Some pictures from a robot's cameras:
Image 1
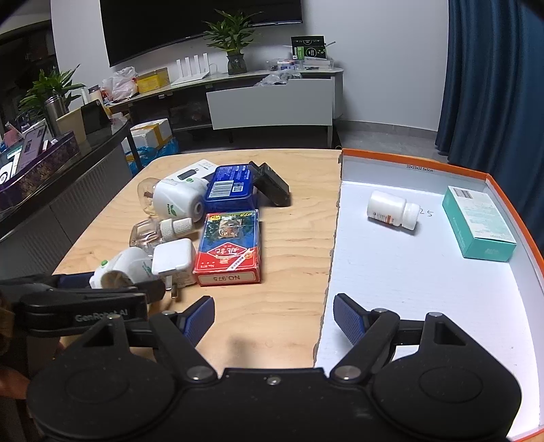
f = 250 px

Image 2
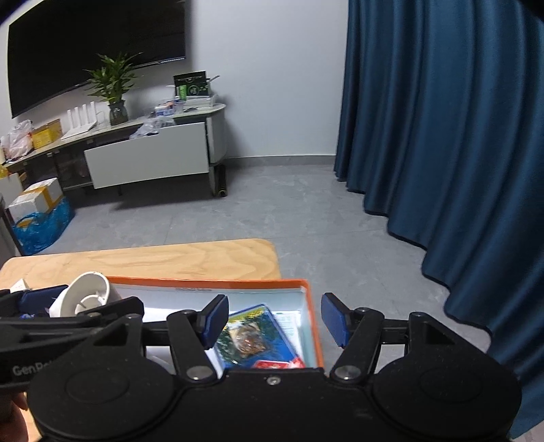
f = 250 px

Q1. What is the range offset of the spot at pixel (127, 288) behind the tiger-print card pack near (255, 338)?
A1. 0.049 m

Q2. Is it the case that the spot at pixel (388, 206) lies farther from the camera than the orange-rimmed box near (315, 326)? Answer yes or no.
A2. yes

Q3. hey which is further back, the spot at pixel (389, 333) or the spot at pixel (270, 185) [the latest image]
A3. the spot at pixel (270, 185)

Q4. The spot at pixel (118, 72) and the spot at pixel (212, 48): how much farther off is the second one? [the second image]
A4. 0.183 m

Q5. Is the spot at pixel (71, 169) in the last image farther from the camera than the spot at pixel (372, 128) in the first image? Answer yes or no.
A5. no

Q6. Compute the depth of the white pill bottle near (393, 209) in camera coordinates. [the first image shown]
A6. 0.229 m

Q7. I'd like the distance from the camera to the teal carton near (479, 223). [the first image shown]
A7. 0.196 m

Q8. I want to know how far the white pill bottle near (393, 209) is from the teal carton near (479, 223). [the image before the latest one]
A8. 0.099 m

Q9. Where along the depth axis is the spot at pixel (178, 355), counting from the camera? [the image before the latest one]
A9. 0.063 m

